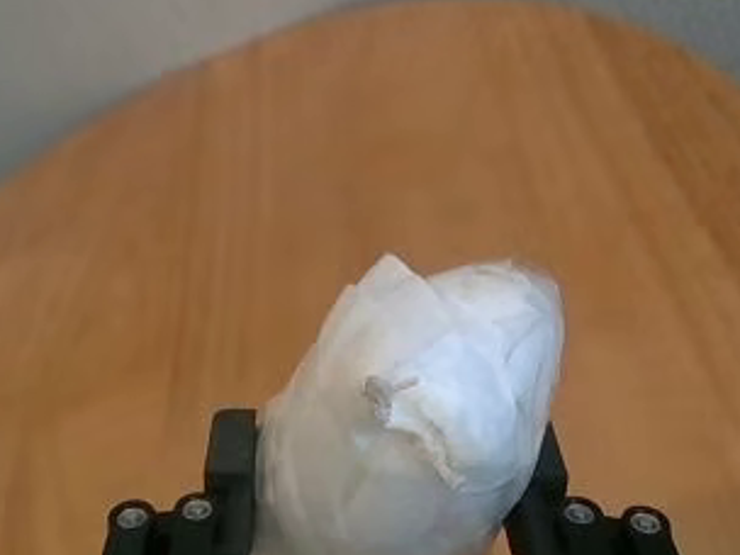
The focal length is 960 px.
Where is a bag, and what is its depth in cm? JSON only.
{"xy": [427, 383], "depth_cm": 12.7}
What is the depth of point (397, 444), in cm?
12.7
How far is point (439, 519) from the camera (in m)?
0.13
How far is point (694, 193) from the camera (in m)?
0.29
